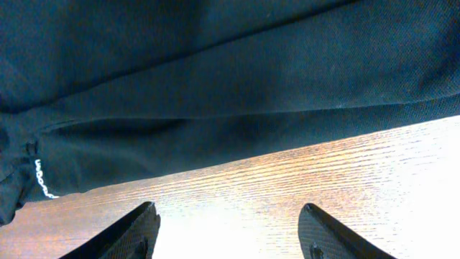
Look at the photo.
<question>For the dark fabric at (155,88), what's the left/right correction for the gripper?
Options: right: 0.062 m | left: 0.062 m</question>
<answer>left: 0.062 m</answer>
<question>up or down in the picture so the gripper points at the dark fabric at (155,88)
Options: up | down</question>
<answer>up</answer>
<question>How far ahead of the fingertips is the dark fabric at (155,88), measured along the gripper's pointing direction?
Options: 0.056 m | 0.026 m | 0.122 m</question>
<answer>0.122 m</answer>
